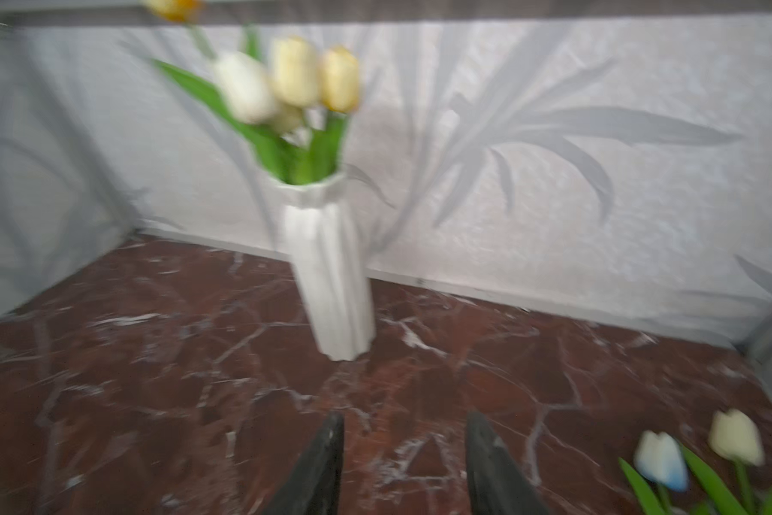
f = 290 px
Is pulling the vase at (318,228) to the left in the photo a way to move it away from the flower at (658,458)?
yes

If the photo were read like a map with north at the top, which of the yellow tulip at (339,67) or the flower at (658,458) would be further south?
the flower

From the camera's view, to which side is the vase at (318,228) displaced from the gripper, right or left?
left

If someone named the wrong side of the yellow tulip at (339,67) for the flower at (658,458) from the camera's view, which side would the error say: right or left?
left

